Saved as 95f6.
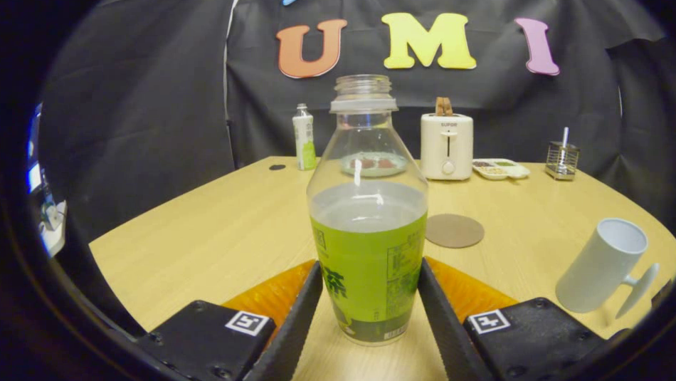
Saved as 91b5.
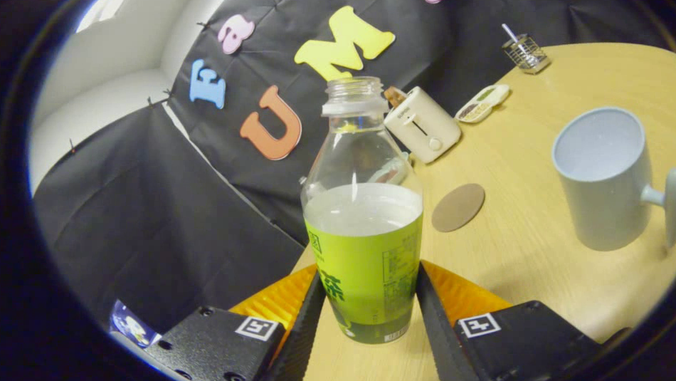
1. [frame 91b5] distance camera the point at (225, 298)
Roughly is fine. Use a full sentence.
The camera sees the point at (225, 298) at a depth of 34 in.
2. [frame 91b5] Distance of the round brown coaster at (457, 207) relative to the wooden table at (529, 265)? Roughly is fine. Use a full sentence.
From the wooden table at (529, 265) to the round brown coaster at (457, 207) it is 7 in.
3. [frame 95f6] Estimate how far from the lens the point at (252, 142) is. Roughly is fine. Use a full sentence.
The picture puts the point at (252, 142) at a depth of 38 in.
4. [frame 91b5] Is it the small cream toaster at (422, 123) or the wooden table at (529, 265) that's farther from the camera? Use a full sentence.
Comparing the wooden table at (529, 265) and the small cream toaster at (422, 123), the more distant object is the small cream toaster.
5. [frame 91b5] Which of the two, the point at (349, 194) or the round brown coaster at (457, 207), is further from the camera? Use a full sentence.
From the camera's viewpoint, the farther of the point at (349, 194) and the round brown coaster at (457, 207) is the round brown coaster at (457, 207).
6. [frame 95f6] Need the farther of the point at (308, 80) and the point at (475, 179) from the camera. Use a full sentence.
Measured from the camera, the farther of the point at (308, 80) and the point at (475, 179) is the point at (308, 80).
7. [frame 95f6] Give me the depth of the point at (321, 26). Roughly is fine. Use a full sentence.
In camera coordinates, the point at (321, 26) has a depth of 28 in.
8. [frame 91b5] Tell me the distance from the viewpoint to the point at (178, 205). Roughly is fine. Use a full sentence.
In camera coordinates, the point at (178, 205) has a depth of 36 in.
